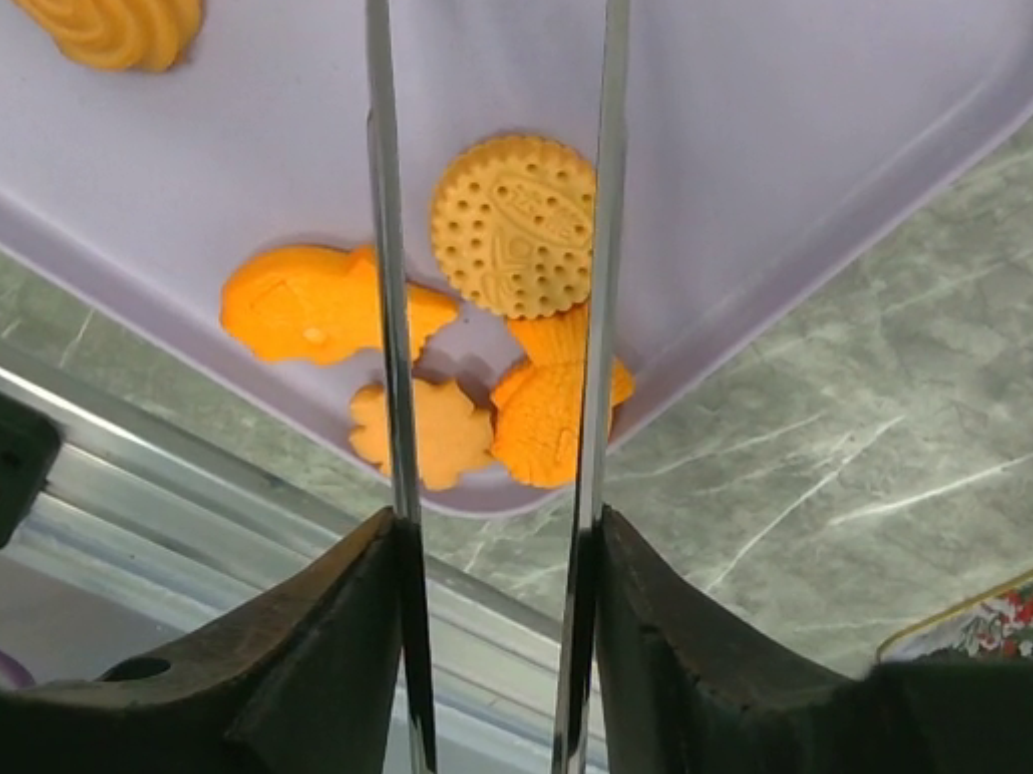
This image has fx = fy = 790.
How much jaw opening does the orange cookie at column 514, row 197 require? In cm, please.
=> 4.0 centimeters
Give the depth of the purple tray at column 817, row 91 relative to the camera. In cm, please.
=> 18.5 centimeters
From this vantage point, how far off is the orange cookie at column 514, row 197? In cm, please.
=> 19.3 centimeters
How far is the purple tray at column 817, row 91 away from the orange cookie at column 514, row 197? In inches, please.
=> 3.0 inches
